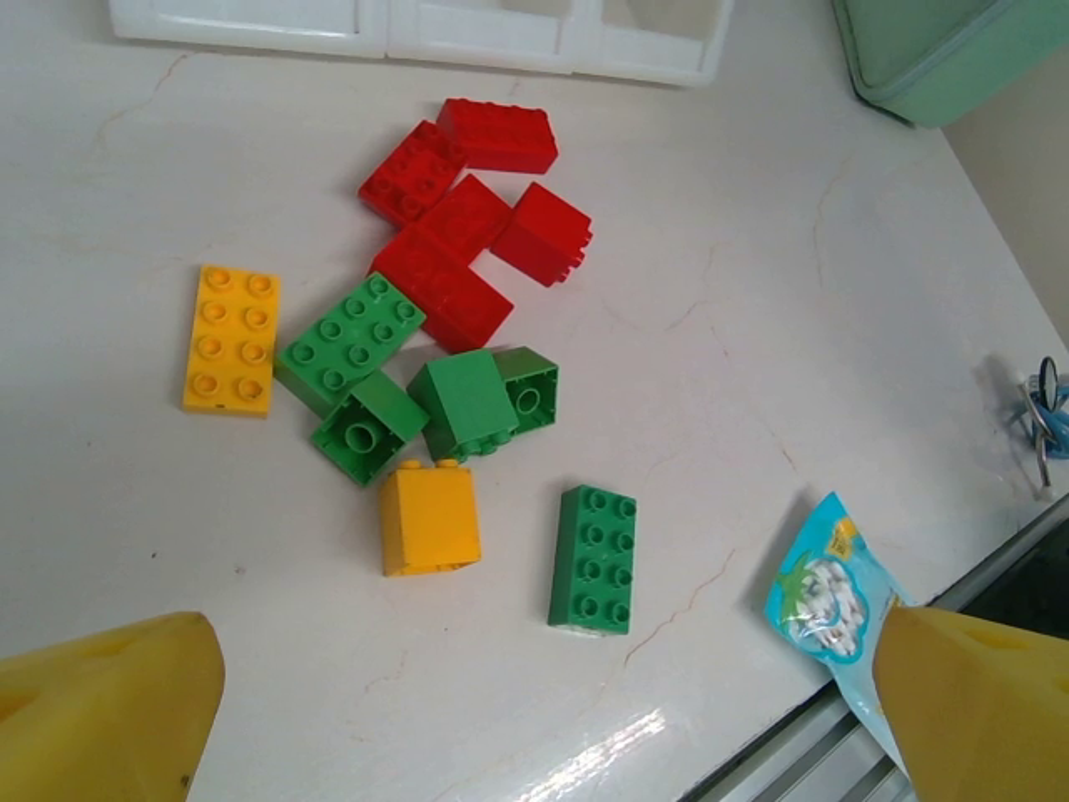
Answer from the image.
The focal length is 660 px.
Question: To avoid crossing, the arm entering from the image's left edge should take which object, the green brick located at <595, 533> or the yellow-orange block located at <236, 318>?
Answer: the yellow-orange block

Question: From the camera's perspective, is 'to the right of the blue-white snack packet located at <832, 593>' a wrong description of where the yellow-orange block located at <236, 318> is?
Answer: yes

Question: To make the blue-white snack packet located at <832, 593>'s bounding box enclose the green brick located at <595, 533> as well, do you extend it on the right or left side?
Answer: left

